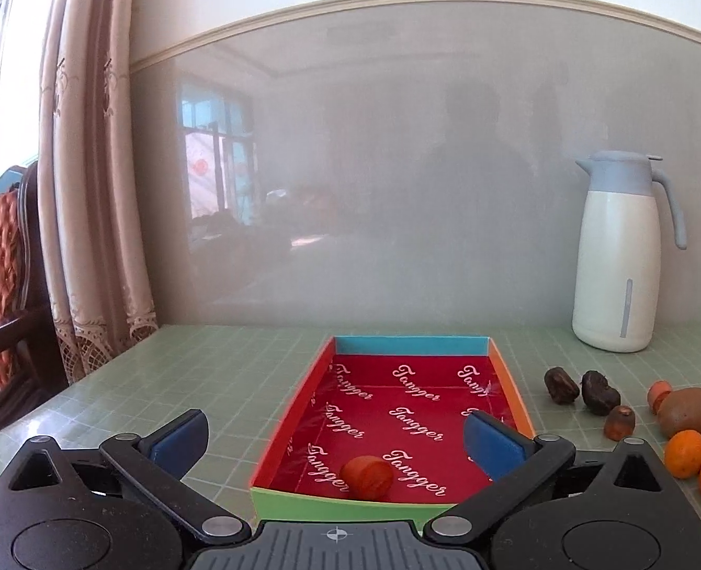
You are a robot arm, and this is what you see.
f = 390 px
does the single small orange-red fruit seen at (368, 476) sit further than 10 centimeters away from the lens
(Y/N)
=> Y
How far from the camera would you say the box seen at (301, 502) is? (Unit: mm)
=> Roughly 176 millimeters.
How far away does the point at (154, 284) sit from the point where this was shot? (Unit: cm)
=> 71.2 centimeters from the camera.
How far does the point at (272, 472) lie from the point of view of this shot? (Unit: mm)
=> About 215 millimeters from the camera.
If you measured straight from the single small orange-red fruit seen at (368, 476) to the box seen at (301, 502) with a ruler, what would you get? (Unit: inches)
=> Somewhere around 2.9 inches.
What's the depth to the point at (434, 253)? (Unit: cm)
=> The point at (434, 253) sits about 59.1 centimeters away.
